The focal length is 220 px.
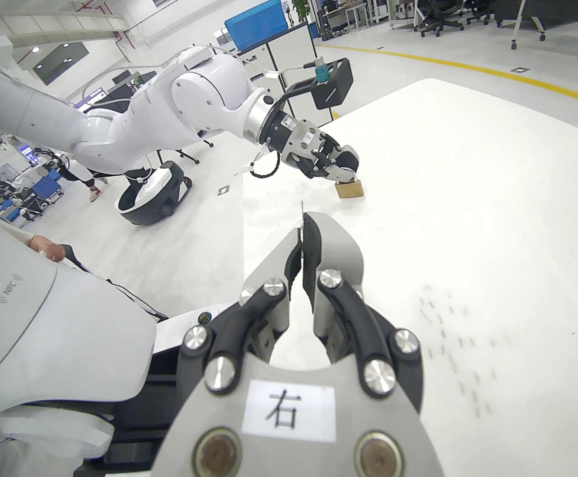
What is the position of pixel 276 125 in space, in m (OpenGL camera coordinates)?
(-0.025, 0.146, -0.313)

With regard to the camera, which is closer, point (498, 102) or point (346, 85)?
point (346, 85)

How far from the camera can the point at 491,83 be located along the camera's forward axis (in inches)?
66.57

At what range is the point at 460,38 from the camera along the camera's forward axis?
270.3 centimetres

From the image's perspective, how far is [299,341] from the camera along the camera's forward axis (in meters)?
0.260

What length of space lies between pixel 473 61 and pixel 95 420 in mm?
3430

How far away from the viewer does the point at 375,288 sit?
0.265m

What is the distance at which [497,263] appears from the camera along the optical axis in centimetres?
22.6

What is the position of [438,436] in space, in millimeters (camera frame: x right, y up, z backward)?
(118, -172, -161)

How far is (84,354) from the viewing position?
0.280 m

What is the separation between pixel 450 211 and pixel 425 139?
191 millimetres

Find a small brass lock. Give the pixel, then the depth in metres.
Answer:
[348, 190], 0.378 metres

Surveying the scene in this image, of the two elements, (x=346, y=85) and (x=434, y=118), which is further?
(x=434, y=118)

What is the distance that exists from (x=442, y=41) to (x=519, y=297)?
4.161 meters

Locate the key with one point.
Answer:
(305,217)

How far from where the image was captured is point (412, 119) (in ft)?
1.538

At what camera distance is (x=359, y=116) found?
22.86 inches

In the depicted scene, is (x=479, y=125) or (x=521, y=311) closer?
(x=521, y=311)

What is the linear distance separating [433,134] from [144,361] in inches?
26.75
